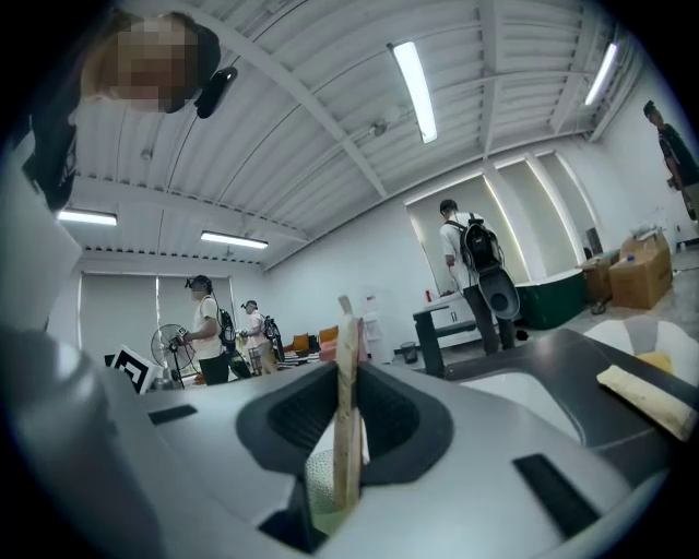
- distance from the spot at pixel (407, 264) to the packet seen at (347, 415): 2.8 metres
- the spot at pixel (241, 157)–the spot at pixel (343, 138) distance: 1.2 metres
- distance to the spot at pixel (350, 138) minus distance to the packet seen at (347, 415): 1.4 metres
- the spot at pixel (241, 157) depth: 1.4 metres
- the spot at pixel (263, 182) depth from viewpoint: 1.9 metres
